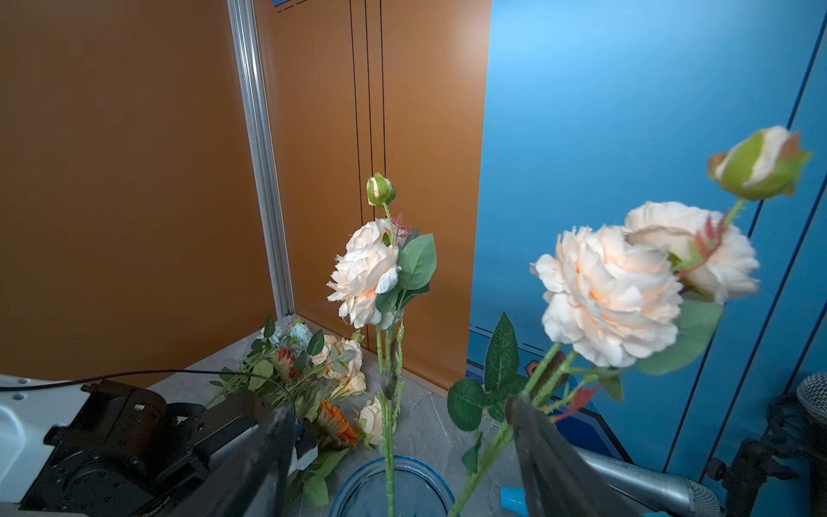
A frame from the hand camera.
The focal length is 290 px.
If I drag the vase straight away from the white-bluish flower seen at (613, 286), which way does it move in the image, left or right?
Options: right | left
left
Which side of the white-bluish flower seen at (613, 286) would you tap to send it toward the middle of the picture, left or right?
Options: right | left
right
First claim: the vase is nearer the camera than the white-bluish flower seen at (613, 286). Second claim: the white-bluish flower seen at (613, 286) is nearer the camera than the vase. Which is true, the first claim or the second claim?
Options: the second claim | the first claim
the second claim
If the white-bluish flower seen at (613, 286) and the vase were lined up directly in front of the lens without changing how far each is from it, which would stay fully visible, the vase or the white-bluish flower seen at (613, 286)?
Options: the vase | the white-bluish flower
the white-bluish flower
